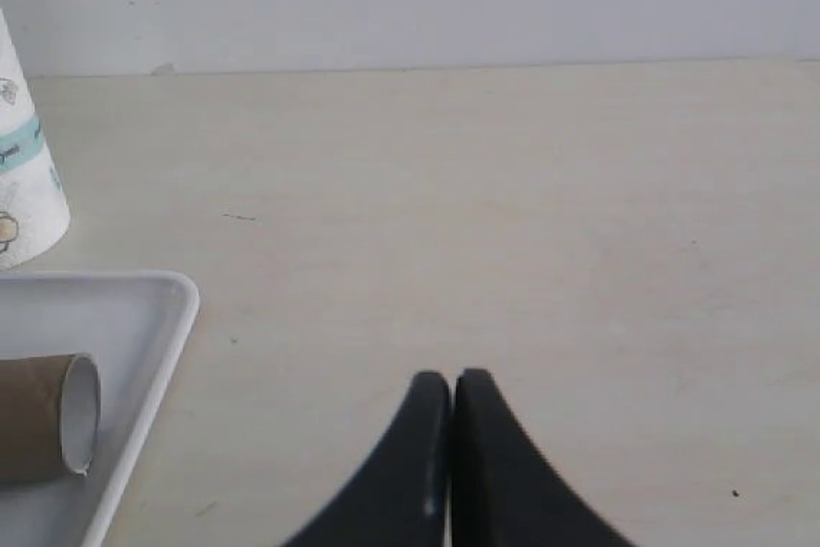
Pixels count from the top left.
Query: Determine whether the white glossy rectangular tray near [130, 318] or the roll near [49, 395] is closer to the gripper's fingertip.
Result: Nearer: the roll
